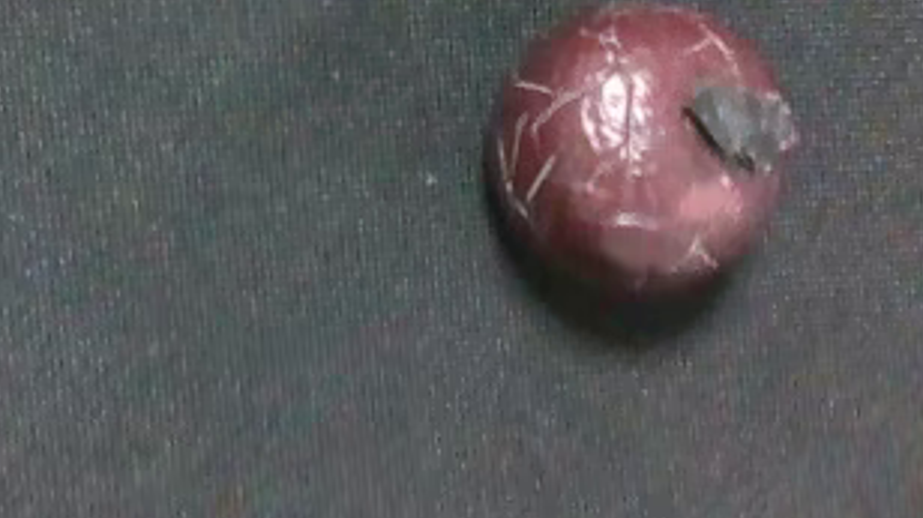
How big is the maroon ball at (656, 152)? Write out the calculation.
Physical span ≈ 5.7 cm
Edges: (500, 100), (776, 192)
Apparent span = sqrt((776 - 500)^2 + (192 - 100)^2) = 291 px
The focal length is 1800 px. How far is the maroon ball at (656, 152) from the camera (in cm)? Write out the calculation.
Depth = focal length * physical span / apparent span = 1800 * 5.7 / 291 = 35.3 cm
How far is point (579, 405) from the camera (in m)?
0.40
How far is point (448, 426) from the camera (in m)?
0.39
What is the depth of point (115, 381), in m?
0.38
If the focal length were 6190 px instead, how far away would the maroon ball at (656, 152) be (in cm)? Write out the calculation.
Depth = focal length * physical span / apparent span = 6190 * 5.7 / 291 = 121.2 cm
